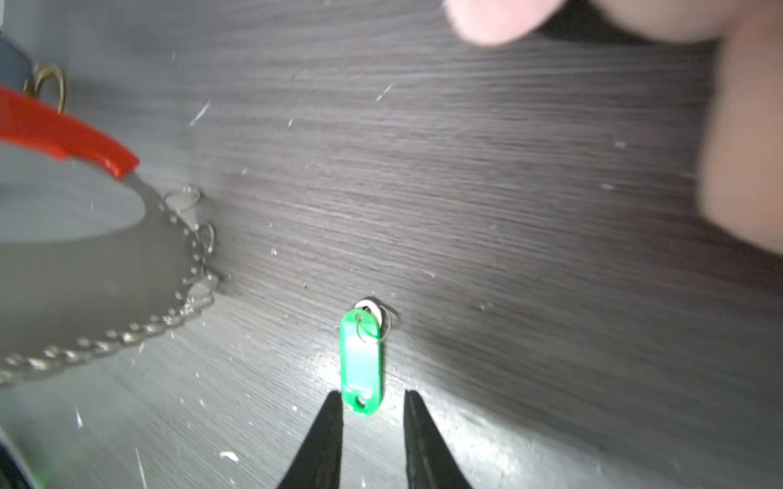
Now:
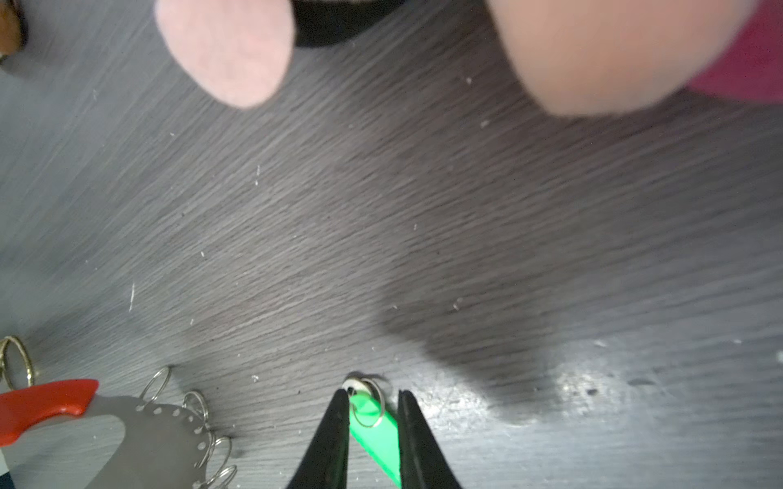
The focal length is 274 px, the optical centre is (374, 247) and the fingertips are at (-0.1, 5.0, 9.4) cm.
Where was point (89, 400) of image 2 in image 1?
[127, 172]
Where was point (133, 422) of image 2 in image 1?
[150, 214]
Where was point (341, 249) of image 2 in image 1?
[418, 201]
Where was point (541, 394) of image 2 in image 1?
[505, 412]
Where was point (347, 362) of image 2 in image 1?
[363, 291]
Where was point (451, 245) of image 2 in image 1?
[512, 260]
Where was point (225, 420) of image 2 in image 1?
[224, 267]
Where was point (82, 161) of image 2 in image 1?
out of view
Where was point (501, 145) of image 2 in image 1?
[609, 213]
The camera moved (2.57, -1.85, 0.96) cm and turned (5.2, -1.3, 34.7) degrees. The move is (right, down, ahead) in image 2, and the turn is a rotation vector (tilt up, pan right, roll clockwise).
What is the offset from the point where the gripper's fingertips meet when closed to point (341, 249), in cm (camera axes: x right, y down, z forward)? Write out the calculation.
Match in image 1: (418, 201)
Lens distortion: small
Corrected for the turn = (418, 201) rotated by (-5.2, 1.3, -34.7) degrees = (397, 206)
Parallax in x = 397 - 341 = 56 px
Pixels from centre = 397 - 374 = 23 px
Depth = (focal length * move right - pixels from centre * move ahead) / parallax = (274 * 2.57 - 23 * 0.96) / 56 = (704.18 - 22.08) / 56 = 682.1 / 56 = 12.2 cm
Right of the camera = (x - centre x) * depth / focal length = (341 - 374) * 12.2 / 274 = -1.5 cm
Down from the camera = (y - centre y) * depth / focal length = (249 - 247) * 12.2 / 274 = 0.1 cm
From the fingertips = (right, down, depth) - fingertips = (-1.5, 0.1, 12.2) - (-0.1, 5.0, 9.4) = (-1.4, -4.9, 2.8) cm
Between the fingers? no
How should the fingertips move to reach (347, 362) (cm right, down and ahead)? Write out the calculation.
Match in image 1: (363, 291)
Lens distortion: small
Corrected for the turn = (363, 291) rotated by (-5.2, 1.3, -34.7) degrees = (404, 312)
Parallax in x = 404 - 347 = 57 px
Pixels from centre = 404 - 374 = 30 px
Depth = (focal length * move right - pixels from centre * move ahead) / parallax = (274 * 2.57 - 30 * 0.96) / 57 = (704.18 - 28.8) / 57 = 675.38 / 57 = 11.8 cm
Right of the camera ≈ -1.1 cm
Down from the camera ≈ 4.6 cm
From the fingertips = (right, down, depth) - fingertips = (-1.1, 4.6, 11.8) - (-0.1, 5.0, 9.4) = (-1.0, -0.4, 2.4) cm
Between the fingers? no
